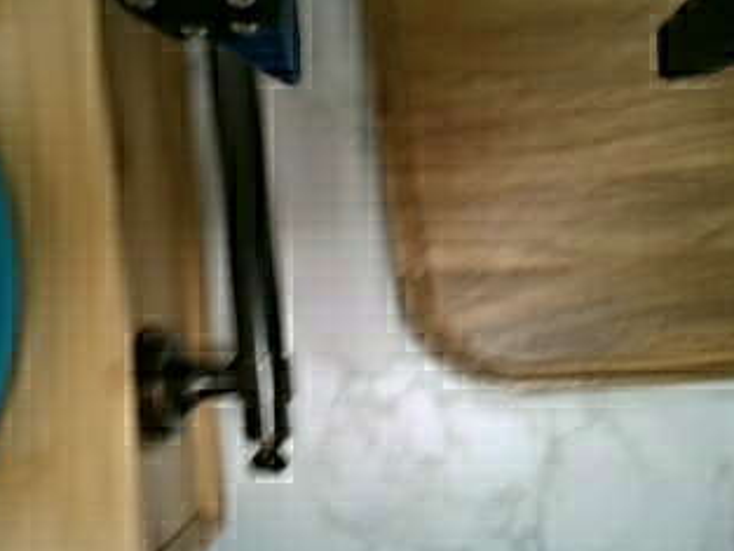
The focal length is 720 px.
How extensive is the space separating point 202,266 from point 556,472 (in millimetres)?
213

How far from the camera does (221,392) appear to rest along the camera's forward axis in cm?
29.6

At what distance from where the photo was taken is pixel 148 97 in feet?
1.08

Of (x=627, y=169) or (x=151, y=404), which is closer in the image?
(x=151, y=404)

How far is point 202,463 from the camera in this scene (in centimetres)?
36.2

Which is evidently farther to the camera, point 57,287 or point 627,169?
point 627,169

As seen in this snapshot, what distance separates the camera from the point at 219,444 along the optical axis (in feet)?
1.23

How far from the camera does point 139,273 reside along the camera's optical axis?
29.5cm

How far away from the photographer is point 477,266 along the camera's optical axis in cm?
37.0

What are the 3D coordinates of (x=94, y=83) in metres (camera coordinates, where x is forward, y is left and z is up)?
(0.267, 0.102, 0.072)

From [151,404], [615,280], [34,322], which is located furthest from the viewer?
[615,280]

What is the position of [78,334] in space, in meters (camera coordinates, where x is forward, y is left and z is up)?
(0.257, 0.104, -0.021)

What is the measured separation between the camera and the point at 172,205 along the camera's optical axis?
34.9 centimetres

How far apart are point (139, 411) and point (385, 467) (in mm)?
154

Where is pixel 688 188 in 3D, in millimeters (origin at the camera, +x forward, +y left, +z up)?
(368, -159, 43)

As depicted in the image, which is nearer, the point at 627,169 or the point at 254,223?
the point at 254,223

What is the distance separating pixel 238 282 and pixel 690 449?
0.805 ft

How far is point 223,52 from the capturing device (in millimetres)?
306

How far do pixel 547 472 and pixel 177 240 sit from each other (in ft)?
0.73

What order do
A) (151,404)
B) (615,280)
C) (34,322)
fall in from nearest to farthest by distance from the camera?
(34,322), (151,404), (615,280)

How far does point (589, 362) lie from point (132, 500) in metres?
0.23

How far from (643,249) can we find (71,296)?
268mm

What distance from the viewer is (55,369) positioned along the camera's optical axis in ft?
0.84
